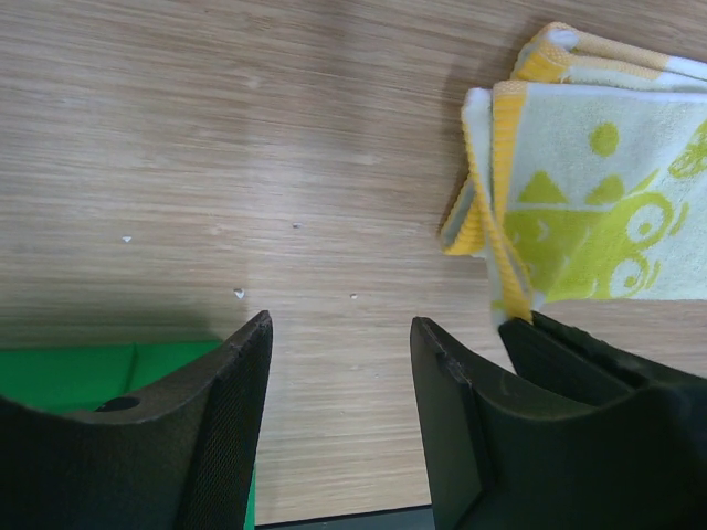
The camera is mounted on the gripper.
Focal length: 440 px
closer to viewer the towel seen at (586, 210) vs the spot at pixel (264, 41): the spot at pixel (264, 41)
front-most of the spot at pixel (487, 246), the spot at pixel (392, 67): the spot at pixel (392, 67)
sensor-to-spot at pixel (444, 49) distance: 18.9 cm
sensor-to-spot at pixel (70, 271) distance: 21.2 cm
sensor-to-spot at pixel (570, 190) distance: 21.6 cm
